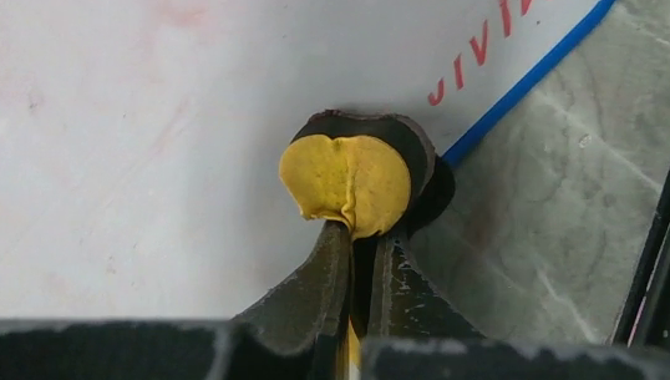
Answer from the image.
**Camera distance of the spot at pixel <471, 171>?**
about 16.9 centimeters

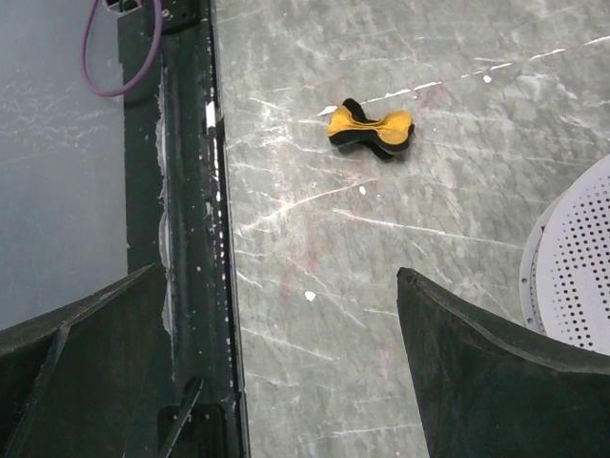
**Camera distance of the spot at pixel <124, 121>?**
about 47.6 centimeters

